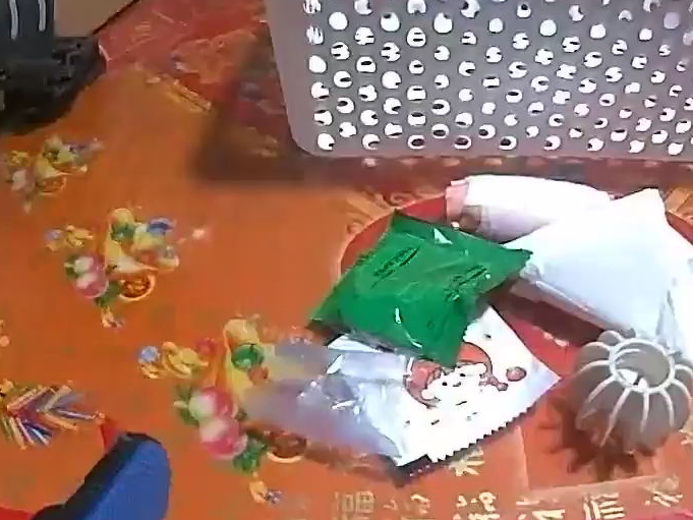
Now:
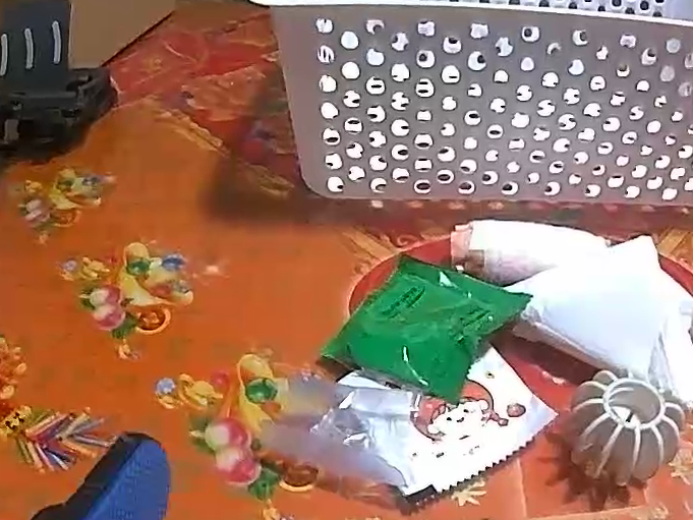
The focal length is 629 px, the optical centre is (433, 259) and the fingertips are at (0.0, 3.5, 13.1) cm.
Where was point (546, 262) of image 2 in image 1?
[547, 216]
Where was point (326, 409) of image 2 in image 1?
[315, 374]
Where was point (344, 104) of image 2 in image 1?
[333, 56]
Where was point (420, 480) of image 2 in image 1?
[414, 450]
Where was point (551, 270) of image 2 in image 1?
[551, 225]
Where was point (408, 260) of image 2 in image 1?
[402, 217]
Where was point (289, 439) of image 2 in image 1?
[276, 407]
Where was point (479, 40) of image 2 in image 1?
out of view
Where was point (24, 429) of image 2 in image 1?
[6, 404]
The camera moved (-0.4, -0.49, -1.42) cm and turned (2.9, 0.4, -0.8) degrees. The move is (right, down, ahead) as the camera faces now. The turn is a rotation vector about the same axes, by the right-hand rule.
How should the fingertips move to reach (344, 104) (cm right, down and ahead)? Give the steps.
Same point in image 1: (333, 56)
Lens distortion: too large to triangulate
Estimated depth: about 29.7 cm
Right of the camera: about -4.3 cm
Down from the camera: about -7.6 cm
From the fingertips = (right, down, depth) - fingertips = (-4.3, -7.6, 29.7) - (0.0, 3.5, 13.1) = (-4.3, -11.1, 16.6) cm
Would the fingertips close on that exact spot? no
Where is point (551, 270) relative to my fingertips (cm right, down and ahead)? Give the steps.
Same point in image 1: (551, 225)
Lens distortion: too large to triangulate
Estimated depth: about 28.3 cm
Right of the camera = (x - centre x) * depth / focal length = (551 - 433) * 28.3 / 629 = 5.3 cm
Down from the camera = (y - centre y) * depth / focal length = (270 - 259) * 28.3 / 629 = 0.5 cm
From the fingertips = (right, down, depth) - fingertips = (5.3, 0.5, 28.3) - (0.0, 3.5, 13.1) = (5.3, -3.0, 15.2) cm
Would the fingertips close on that exact spot? no
